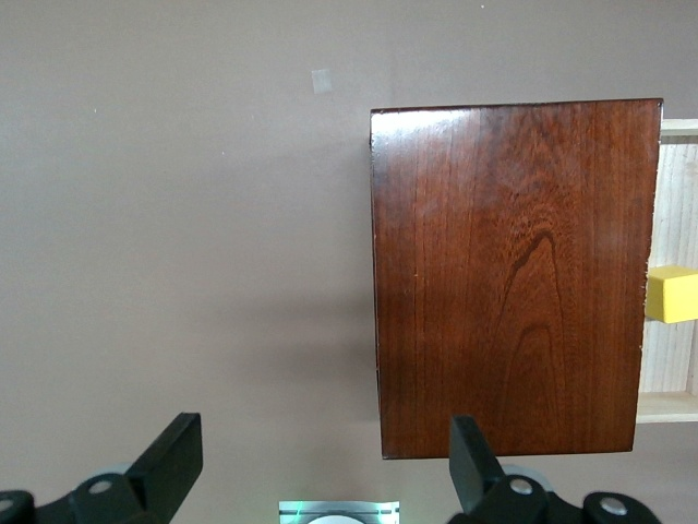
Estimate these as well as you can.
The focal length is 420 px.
The depth of the point at (67,216) exceeds that of the box seen at (507,273) by 20.5 cm.
A straight line from the box seen at (507,273) to the point at (257,59) would be 42.4 cm long.
The camera is separated from the point at (257,59) by 55.8 cm.
As far as I can tell, the point at (26,99) is 57.2 cm from the camera.
The point at (84,64) and the point at (338,185) are 37.6 cm apart.
The camera is separated from the point at (211,32) by 55.3 cm.
From the point at (211,32) to the point at (26,99) it is 27.1 cm.
